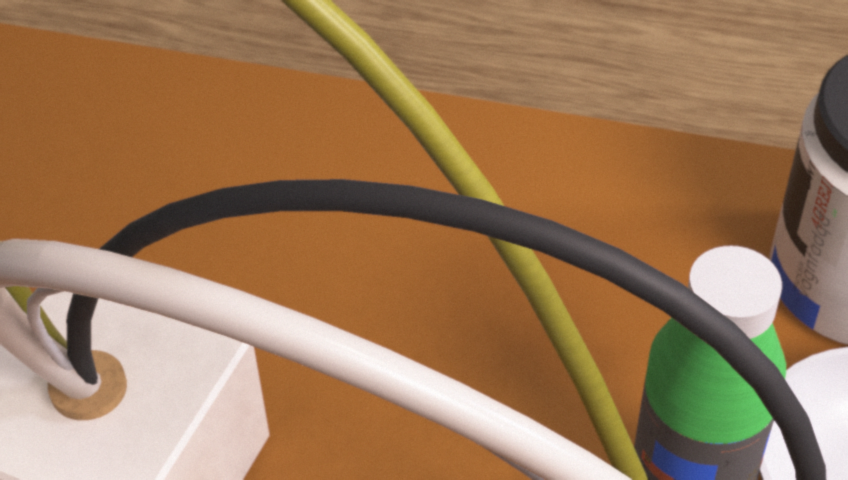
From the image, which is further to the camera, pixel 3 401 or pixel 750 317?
pixel 3 401

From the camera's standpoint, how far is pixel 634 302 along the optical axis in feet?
2.255

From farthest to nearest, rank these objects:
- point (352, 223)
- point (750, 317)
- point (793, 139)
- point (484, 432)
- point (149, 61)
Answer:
point (793, 139)
point (149, 61)
point (352, 223)
point (750, 317)
point (484, 432)

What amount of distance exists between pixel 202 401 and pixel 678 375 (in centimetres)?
17.9

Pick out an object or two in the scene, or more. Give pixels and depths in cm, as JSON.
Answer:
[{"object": "bottle", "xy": [701, 389], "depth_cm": 51.6}]

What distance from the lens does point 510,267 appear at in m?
0.440

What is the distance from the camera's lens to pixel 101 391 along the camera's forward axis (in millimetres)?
568

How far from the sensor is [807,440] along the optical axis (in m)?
0.411

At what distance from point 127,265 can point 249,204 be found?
1.53 inches

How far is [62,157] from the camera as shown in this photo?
0.753m

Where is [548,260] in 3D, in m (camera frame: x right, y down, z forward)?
(0.058, 0.010, 0.704)

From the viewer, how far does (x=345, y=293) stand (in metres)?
0.694

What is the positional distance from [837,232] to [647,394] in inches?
5.14

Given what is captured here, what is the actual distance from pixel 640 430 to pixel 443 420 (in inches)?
6.16

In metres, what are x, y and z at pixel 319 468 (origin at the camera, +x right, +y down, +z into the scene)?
(-0.044, 0.096, 0.634)

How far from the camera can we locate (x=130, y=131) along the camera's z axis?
764 millimetres

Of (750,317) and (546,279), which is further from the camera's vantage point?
(750,317)

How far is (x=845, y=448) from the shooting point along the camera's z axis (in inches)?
24.82
